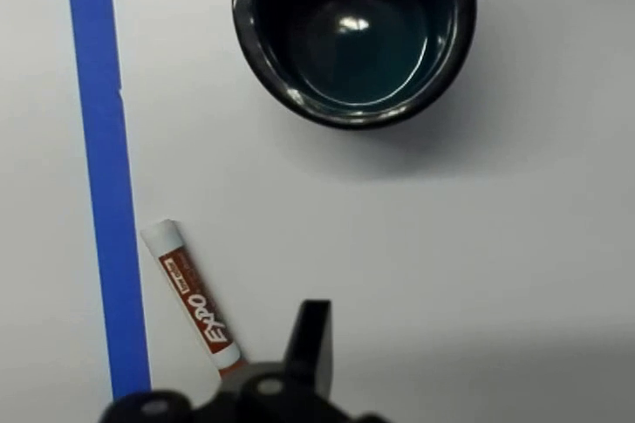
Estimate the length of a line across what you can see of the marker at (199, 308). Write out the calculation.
True size ≈ 9.8 cm
Edges: (156, 223), (232, 372)
Size in the image = √((232 - 156)² + (372 - 223)²) = 167 px
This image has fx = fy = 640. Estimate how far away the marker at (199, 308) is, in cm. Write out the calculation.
Distance = focal length · true size / size in the image = 640 · 9.8 / 167 = 37.6 cm
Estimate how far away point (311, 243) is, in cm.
37.9
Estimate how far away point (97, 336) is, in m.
0.39
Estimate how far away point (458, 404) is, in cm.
40.0
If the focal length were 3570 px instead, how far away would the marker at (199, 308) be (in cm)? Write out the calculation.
Distance = focal length · true size / size in the image = 3570 · 9.8 / 167 = 209.5 cm
